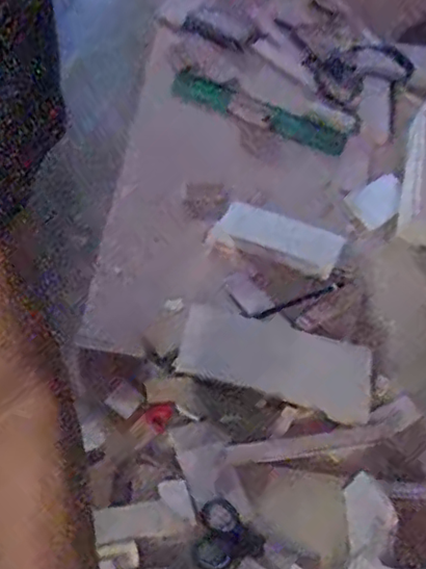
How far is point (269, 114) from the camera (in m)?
0.81
